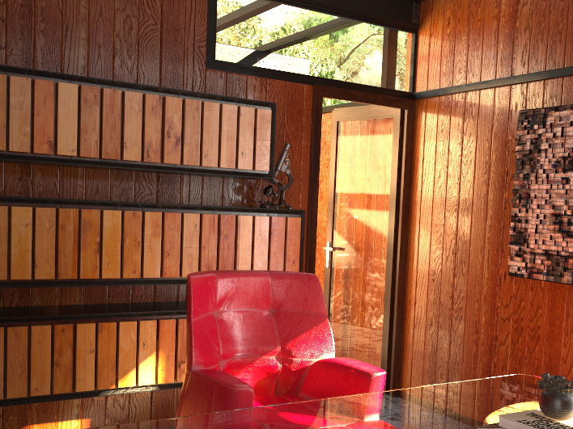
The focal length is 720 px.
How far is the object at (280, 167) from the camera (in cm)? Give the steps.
Opposite edges: (285, 143), (280, 208)
True size ≈ 34.9 cm
Size in the image = sqrt((285 - 280)^2 + (208 - 143)^2) = 65 px
Distance = focal length * true size / size in the image = 720 * 34.9 / 65 = 386.6 cm
